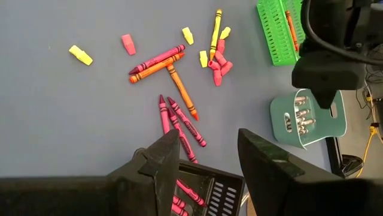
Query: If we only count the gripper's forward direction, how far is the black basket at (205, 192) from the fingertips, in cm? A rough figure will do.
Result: 13 cm.
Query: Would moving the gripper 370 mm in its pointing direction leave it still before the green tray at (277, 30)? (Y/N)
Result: N.
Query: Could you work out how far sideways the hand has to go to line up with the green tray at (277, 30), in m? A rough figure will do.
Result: 0.14 m to the right.
